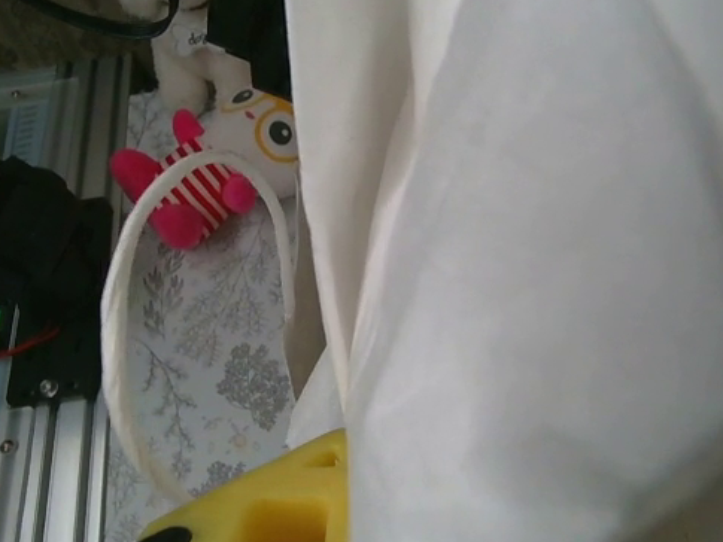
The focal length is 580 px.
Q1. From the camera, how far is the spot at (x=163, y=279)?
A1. around 53.0 centimeters

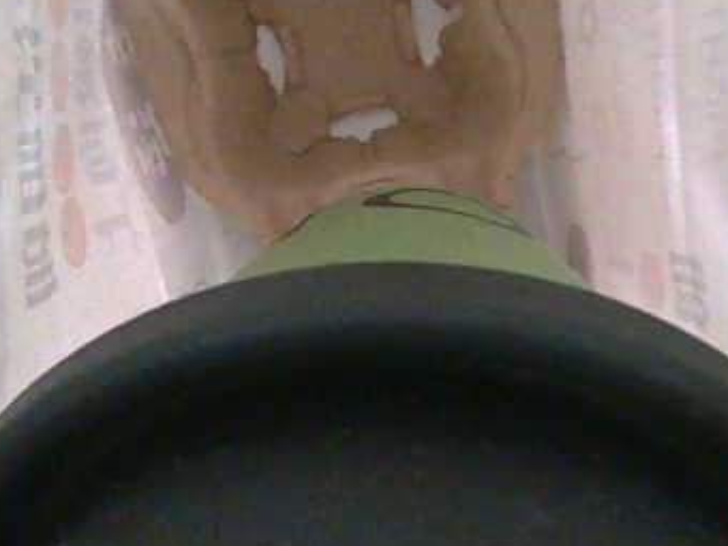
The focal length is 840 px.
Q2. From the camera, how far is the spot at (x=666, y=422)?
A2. around 5.8 centimeters

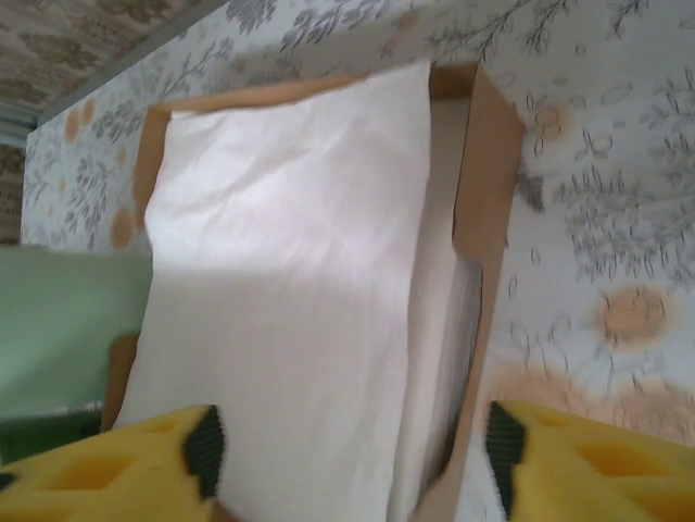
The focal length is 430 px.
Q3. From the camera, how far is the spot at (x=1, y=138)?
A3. around 58.4 centimeters

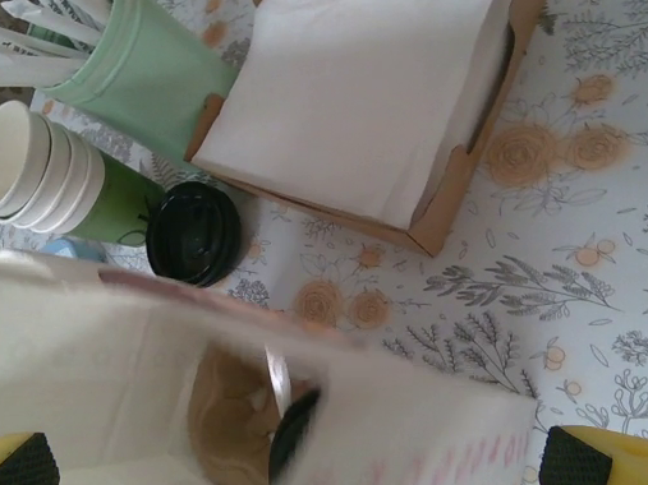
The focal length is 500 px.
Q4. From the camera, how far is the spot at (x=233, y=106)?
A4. around 40.6 centimeters

